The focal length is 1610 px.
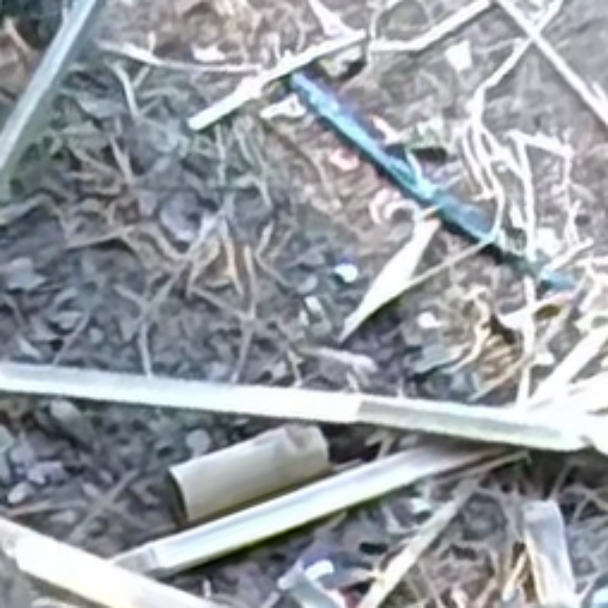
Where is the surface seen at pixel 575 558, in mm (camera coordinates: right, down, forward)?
(168, 157, 986)

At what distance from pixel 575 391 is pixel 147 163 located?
0.355 meters

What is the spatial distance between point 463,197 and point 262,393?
0.226 m

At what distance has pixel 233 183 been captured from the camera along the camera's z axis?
1.178 m

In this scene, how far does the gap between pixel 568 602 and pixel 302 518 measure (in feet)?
0.568

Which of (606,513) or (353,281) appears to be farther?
(353,281)

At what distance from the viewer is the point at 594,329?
42.86 inches

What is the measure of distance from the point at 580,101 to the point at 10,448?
50.9 cm

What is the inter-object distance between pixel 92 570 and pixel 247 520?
11.9cm

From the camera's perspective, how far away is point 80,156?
3.878 ft

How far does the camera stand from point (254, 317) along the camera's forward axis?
1109 mm

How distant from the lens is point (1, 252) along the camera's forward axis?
44.89 inches

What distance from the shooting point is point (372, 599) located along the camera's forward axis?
98.9cm

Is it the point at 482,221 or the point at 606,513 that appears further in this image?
the point at 482,221

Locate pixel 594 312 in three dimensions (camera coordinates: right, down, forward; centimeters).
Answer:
(19.7, 0.6, 109.9)

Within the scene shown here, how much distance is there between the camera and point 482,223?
115.5 centimetres

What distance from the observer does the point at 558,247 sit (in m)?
1.145

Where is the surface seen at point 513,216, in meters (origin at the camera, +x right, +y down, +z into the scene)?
(0.149, -0.061, 1.163)

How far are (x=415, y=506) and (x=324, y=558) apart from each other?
7.4 cm

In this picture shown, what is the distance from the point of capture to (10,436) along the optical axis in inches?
40.70
